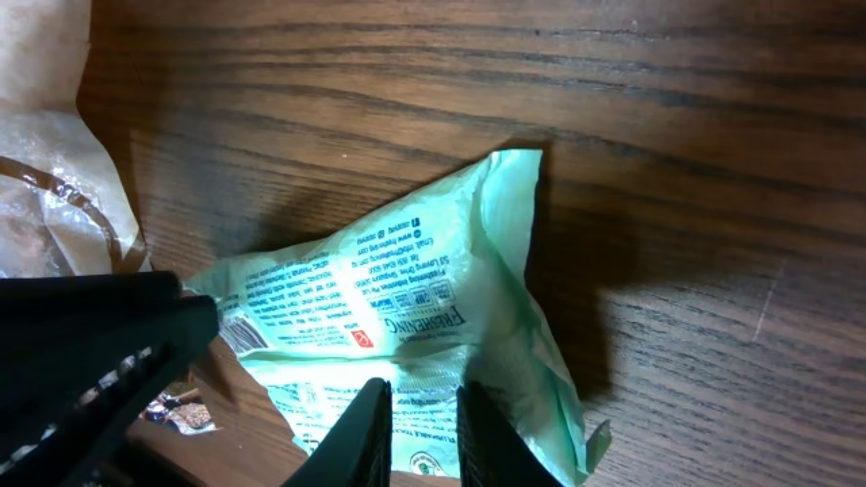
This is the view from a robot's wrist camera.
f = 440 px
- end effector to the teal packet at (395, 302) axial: 1.1 cm
